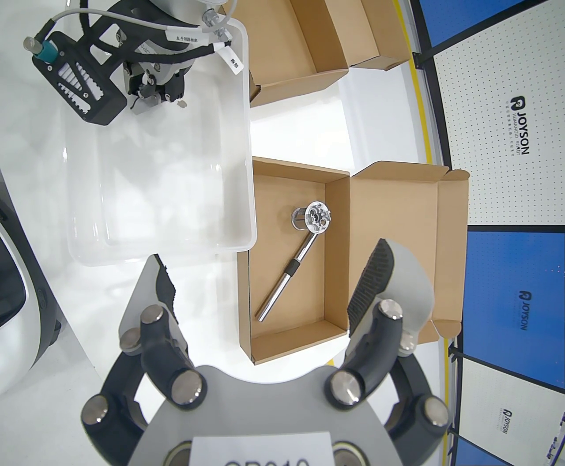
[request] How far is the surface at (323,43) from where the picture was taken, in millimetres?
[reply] 390
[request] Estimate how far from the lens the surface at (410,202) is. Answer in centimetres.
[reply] 42
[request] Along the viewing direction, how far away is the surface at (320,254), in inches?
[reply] 18
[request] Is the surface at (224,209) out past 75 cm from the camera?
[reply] Nope
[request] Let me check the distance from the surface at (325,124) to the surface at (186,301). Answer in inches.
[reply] 17
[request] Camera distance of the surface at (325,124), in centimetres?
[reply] 45
